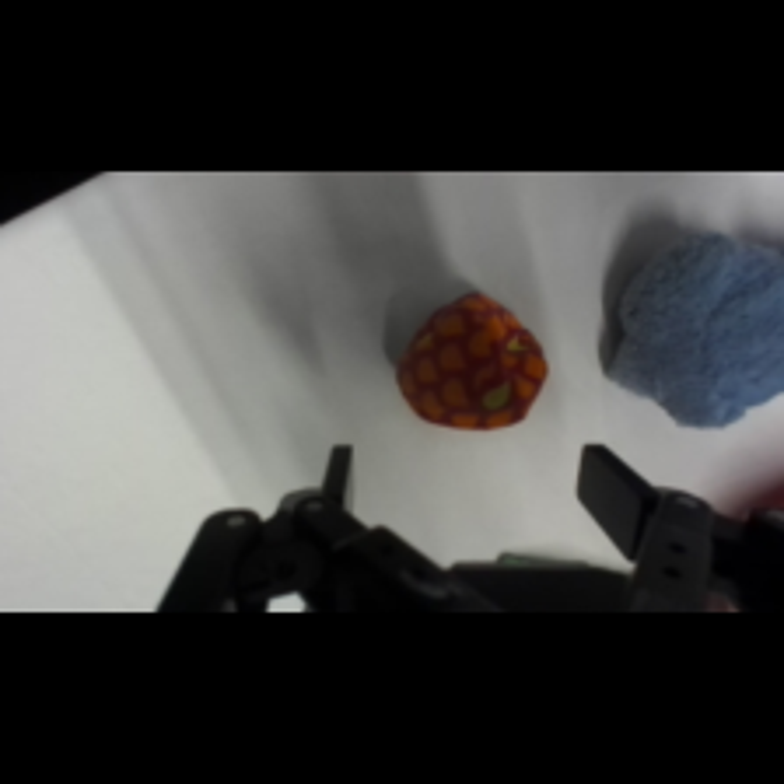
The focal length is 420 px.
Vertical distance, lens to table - 21.5 centimetres.
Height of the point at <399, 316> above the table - 0.0 centimetres.
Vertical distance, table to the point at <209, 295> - 0.0 centimetres.
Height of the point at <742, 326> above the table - 4.9 centimetres.
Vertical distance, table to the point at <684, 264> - 3.5 centimetres.
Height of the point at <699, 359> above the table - 4.6 centimetres.
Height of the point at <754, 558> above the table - 13.3 centimetres.
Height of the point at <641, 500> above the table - 11.9 centimetres.
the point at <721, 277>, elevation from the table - 4.1 centimetres.
